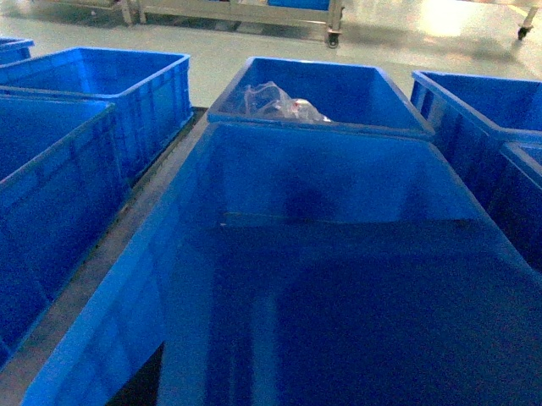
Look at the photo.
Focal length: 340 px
Q1. Tell me the distance between the camera and the spot at pixel column 234, row 93.
A1. 64.2 centimeters

Q2. I need the actual distance from the spot at pixel column 150, row 95 to the spot at pixel column 137, row 245, not the on-screen one.
A2. 52.7 centimeters

Q3. Between the spot at pixel column 507, row 193 and the spot at pixel column 124, row 345, how far is it?
A3. 51.4 centimeters

Q4. The spot at pixel column 366, row 192 — depth?
A4. 53.5 centimeters

Q5. Estimate how far from the lens the spot at pixel column 124, row 345 is.
A5. 23.8 centimeters

Q6. Is the spot at pixel column 150, row 95 less than 170 centimeters away from where the picture was taken? Yes or no?
A6. yes

Q7. Is the spot at pixel column 471, row 135 nearer the camera than the spot at pixel column 137, row 245, or is it the reverse?
A7. the spot at pixel column 137, row 245

Q8. what's the real distance the spot at pixel column 471, row 135 to the spot at pixel column 234, row 93
A8. 42.8 centimeters

